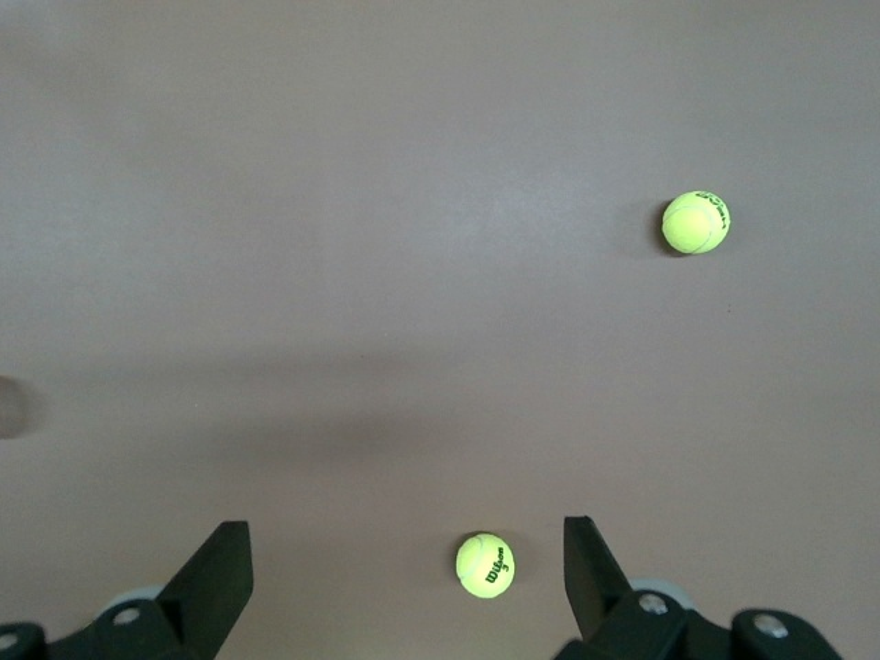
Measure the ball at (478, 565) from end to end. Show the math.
True span: about 6.8 cm
Edges: (455, 565), (514, 565)
Span in the image = 514 - 455 = 59 px
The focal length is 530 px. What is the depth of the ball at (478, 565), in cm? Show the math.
Depth = focal length * true span / span in the image = 530 * 6.8 / 59 = 61.1 cm
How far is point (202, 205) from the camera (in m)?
0.596
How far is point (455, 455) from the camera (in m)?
0.640
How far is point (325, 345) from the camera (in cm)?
62.0
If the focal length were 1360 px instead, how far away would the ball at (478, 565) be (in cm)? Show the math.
Depth = focal length * true span / span in the image = 1360 * 6.8 / 59 = 156.7 cm
